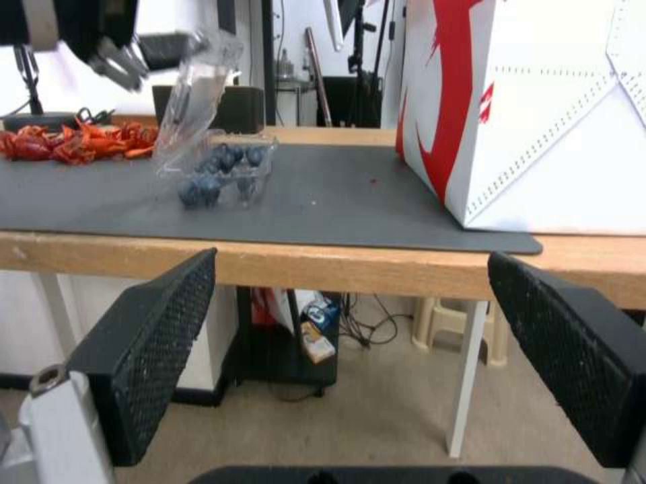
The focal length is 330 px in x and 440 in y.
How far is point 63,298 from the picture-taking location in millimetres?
1010

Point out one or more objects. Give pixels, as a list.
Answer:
- lid [195,95]

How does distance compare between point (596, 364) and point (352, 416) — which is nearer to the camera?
point (596, 364)

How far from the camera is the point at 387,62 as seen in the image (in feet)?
8.231

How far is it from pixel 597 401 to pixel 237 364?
1234 millimetres

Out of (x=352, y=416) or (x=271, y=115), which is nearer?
(x=352, y=416)

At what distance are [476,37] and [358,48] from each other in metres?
1.648

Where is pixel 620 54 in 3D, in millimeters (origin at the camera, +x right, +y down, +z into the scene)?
(214, -104, 232)

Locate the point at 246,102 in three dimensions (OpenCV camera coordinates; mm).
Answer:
(-170, -237, 715)

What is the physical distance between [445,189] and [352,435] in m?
0.924

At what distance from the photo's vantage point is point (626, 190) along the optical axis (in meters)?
0.259

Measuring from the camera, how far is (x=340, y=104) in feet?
9.034

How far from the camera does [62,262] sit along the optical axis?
0.259m

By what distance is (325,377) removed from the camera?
1.177 metres

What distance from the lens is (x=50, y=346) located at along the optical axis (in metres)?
1.143

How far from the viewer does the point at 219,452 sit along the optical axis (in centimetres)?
101.2

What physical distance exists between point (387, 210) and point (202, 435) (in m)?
0.999

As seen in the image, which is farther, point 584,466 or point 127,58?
point 584,466
